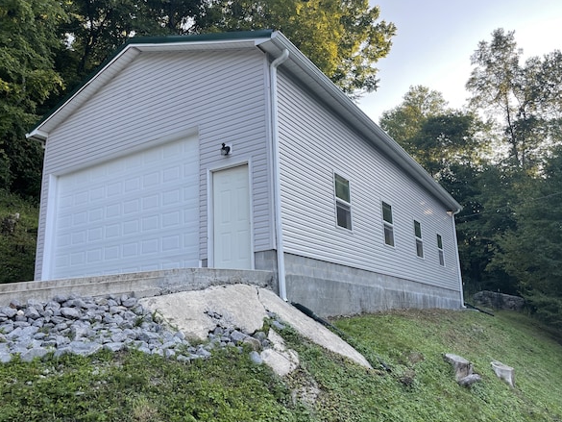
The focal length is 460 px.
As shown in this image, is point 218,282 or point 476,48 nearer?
point 218,282

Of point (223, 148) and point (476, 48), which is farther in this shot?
point (476, 48)

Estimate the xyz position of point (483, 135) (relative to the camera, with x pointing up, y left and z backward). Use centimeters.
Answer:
(479, -1279, -2889)

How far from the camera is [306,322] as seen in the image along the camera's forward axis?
5646mm

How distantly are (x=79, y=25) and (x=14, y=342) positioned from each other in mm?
21244

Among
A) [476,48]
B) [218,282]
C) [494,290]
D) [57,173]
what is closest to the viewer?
[218,282]

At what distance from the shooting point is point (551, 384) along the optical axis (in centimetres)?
840

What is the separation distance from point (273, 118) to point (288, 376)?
14.2 feet

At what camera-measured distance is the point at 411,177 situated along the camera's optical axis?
44.7 feet

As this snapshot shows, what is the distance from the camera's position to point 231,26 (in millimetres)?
20508

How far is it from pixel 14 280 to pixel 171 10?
1561 cm

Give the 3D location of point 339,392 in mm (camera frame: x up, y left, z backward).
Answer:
(-1604, -518, -4048)

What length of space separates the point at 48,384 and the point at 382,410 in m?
2.77

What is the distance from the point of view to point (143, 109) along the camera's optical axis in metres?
8.99

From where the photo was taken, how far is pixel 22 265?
11899 mm

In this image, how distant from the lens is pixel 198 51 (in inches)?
329

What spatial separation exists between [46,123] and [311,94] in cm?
614

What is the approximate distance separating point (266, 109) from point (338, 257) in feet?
9.94

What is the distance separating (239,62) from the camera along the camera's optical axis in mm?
7737

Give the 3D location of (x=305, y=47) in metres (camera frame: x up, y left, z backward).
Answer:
(6.85, -1.01, -19.32)

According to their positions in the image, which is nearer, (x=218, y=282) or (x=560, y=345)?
(x=218, y=282)

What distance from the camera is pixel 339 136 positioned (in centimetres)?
942

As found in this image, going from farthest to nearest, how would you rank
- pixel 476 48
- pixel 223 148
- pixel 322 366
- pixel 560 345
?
pixel 476 48 > pixel 560 345 > pixel 223 148 > pixel 322 366
